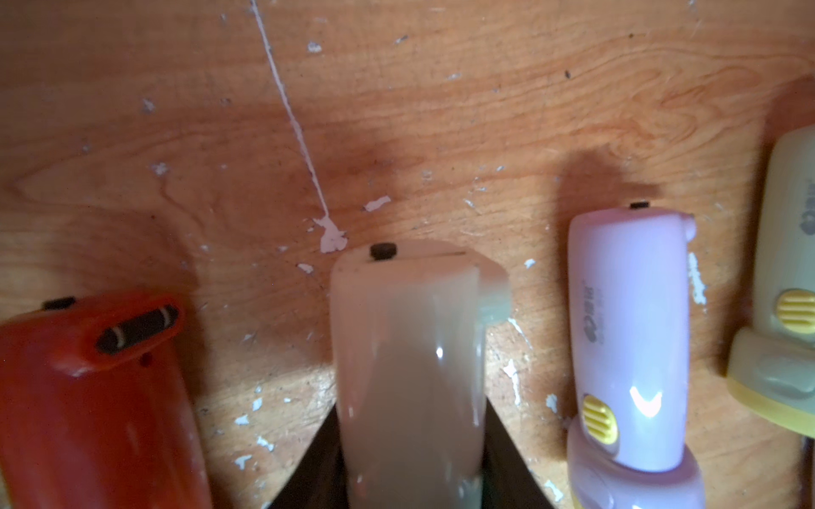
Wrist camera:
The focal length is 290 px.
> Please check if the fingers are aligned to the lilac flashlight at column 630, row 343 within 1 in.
Nope
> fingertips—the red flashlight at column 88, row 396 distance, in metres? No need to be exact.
0.09 m, roughly.
